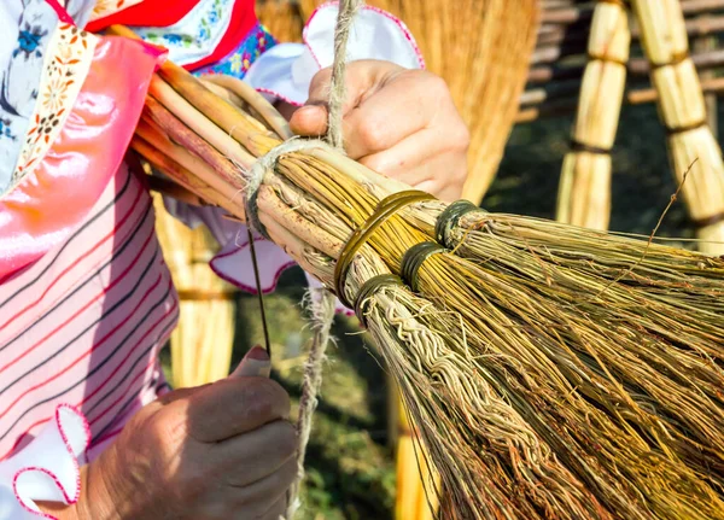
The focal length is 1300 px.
<question>Report the depth value at the binding cord around broom located at column 369, row 231. Answer in a sentence.</question>
<answer>Measured from the camera, the binding cord around broom located at column 369, row 231 is 65.9 cm away.</answer>
